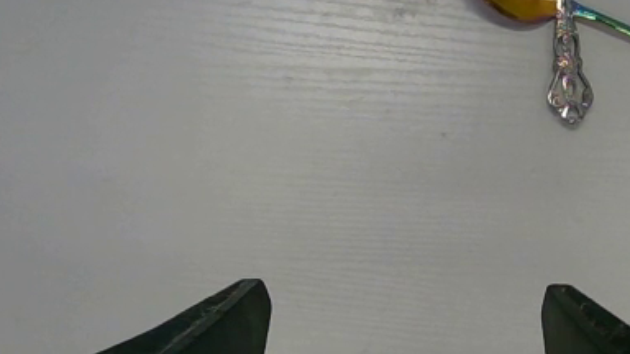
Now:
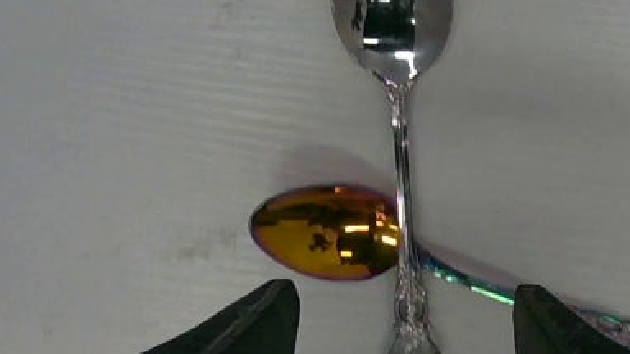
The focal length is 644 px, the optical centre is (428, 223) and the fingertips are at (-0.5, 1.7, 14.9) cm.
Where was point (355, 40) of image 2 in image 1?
out of view
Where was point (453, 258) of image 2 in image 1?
[598, 12]
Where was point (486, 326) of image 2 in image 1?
[626, 69]
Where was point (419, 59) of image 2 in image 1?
out of view
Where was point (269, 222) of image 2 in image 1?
out of view
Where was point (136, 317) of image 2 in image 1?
[356, 66]
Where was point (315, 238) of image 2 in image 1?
out of view
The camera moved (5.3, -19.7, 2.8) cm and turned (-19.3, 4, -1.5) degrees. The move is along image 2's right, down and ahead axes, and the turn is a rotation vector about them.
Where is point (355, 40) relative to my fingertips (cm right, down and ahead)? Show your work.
In image 1: out of view, so can't triangulate
Depth by eye: about 18.1 cm
Right of the camera = (x - centre x) * depth / focal length = (355 - 428) * 18.1 / 644 = -2.1 cm
Down from the camera = (y - centre y) * depth / focal length = (40 - 223) * 18.1 / 644 = -5.1 cm
From the fingertips = (right, down, depth) - fingertips = (-2.1, -5.1, 18.1) - (-0.5, 1.7, 14.9) = (-1.6, -6.8, 3.2) cm
Would the fingertips close on that exact spot? no
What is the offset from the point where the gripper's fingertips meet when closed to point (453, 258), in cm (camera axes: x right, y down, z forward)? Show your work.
In image 1: (598, 12)
Lens distortion: small
Corrected for the turn = (598, 12) rotated by (19.3, -4, 1.5) degrees = (588, -258)
Disparity in y = -258 - 258 = -516 px
Pixels from centre = -258 - 223 = -481 px
Depth = (focal length * move down - pixels from centre * move ahead) / disparity = (644 * (-19.7) - (-481) * 2.8) / (-516) = (-12686.8 - (-1346.8)) / (-516) = -11340 / (-516) = 22.0 cm
Right of the camera = (x - centre x) * depth / focal length = (453 - 428) * 22.0 / 644 = 0.9 cm
Down from the camera = (y - centre y) * depth / focal length = (258 - 223) * 22.0 / 644 = 1.2 cm
From the fingertips = (right, down, depth) - fingertips = (0.9, 1.2, 22.0) - (-0.5, 1.7, 14.9) = (1.4, -0.5, 7.1) cm
Would the fingertips close on that exact spot? no
